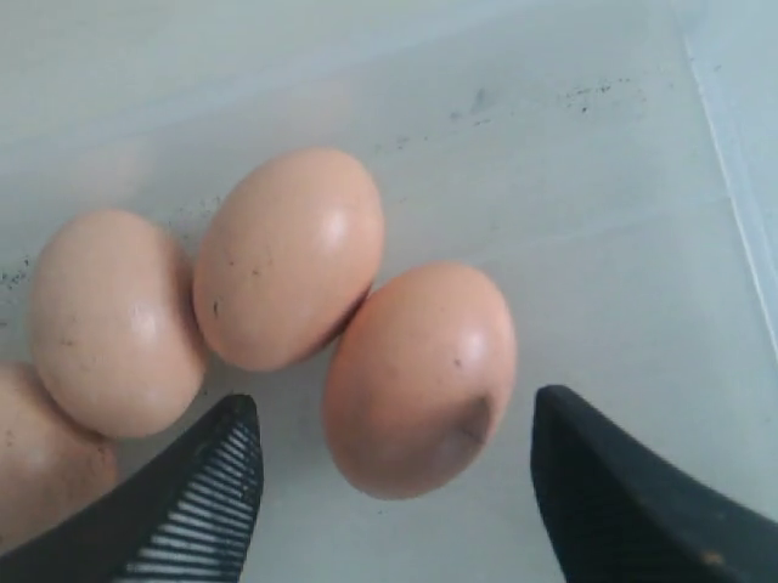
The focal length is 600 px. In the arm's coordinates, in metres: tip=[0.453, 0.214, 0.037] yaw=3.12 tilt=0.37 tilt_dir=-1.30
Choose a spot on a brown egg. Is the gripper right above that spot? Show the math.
Brown egg: pixel (293, 243)
Going straight down, the gripper lands at: (397, 428)
Error right in the picture ≈ -0.023 m
Error up in the picture ≈ 0.039 m
Picture right, in the arm's axes = (cos(yaw), sin(yaw)) = (cos(3.12), sin(3.12)) = (-1.000, 0.022)
Picture up, in the arm's axes = (-sin(yaw), cos(yaw)) = (-0.022, -1.000)
Move = error right × picture right + error up × picture up = -0.023 × (-1.000, 0.022) + 0.039 × (-0.022, -1.000) = (0.022, -0.040) m
Goal = tip + move = (0.453, 0.214) + (0.022, -0.040) = (0.475, 0.174) m
Distance to move = √(0.022² + (-0.040)²) = 0.046 m
Lined up (within 0.02 m)? 0.046 ≥ 0.02, so no
